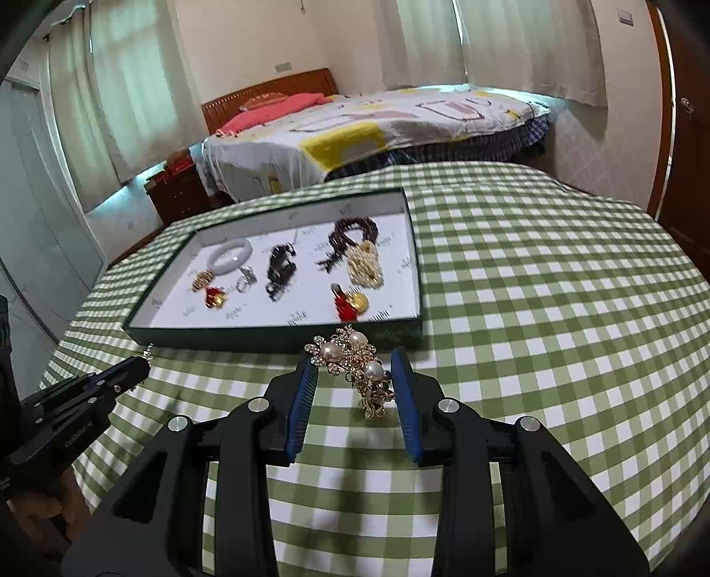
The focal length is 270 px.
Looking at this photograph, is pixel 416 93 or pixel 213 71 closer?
pixel 416 93

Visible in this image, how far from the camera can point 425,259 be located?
0.874 ft

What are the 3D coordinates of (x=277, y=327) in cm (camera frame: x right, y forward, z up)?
(-5.5, 18.7, -2.9)

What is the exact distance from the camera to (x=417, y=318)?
17.0 cm

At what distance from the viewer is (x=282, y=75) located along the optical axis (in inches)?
80.16

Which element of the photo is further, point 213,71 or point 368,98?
point 213,71

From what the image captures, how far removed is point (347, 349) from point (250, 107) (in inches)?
94.24

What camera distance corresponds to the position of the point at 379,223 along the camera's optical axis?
33.1 centimetres

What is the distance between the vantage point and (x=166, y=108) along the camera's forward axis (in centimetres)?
151.8

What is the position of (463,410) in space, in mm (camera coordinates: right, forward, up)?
(32, 71, -37)

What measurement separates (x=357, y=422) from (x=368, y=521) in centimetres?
6.7

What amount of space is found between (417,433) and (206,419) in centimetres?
18.5

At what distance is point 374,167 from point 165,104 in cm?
223.5

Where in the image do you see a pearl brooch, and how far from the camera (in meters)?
(357, 371), 0.131 meters

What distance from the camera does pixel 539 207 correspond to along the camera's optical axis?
0.303m

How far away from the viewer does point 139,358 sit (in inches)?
6.13

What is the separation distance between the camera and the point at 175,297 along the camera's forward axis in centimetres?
30.9

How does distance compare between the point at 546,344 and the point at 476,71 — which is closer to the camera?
the point at 546,344
